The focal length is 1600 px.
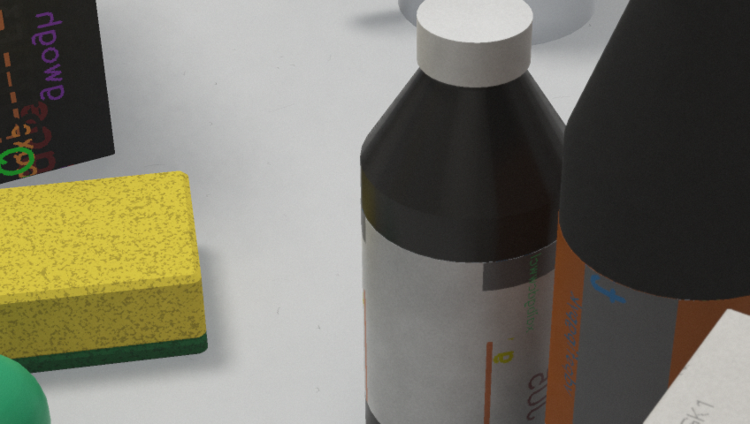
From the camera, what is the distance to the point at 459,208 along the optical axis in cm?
41.3

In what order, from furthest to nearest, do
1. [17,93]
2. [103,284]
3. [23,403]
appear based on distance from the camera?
[17,93], [103,284], [23,403]

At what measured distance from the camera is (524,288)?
16.91 inches

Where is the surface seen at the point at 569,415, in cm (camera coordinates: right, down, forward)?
(4.8, 5.1, 39.8)

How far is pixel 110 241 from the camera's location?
520 mm

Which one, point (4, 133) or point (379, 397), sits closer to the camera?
point (379, 397)

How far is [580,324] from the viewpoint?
0.380 meters

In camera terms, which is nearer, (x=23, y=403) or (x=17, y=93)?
(x=23, y=403)

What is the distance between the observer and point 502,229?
41.5 cm

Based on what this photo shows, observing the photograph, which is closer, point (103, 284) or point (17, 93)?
point (103, 284)

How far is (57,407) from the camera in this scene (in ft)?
1.648

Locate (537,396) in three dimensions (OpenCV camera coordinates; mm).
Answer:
(46, 53, 456)

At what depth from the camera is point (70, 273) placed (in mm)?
506

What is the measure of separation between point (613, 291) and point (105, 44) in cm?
38.1

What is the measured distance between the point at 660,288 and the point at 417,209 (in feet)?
0.264

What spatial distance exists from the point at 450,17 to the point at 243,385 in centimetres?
15.7

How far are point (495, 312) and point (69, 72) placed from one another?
23.2 cm

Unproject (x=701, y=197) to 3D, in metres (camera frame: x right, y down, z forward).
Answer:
(0.070, -0.003, 0.344)

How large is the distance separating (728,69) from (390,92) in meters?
0.329

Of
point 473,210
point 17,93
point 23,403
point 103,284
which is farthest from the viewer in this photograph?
point 17,93

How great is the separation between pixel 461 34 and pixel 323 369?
6.00 inches

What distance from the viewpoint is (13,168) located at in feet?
1.981

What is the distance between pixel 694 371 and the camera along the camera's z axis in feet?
0.860
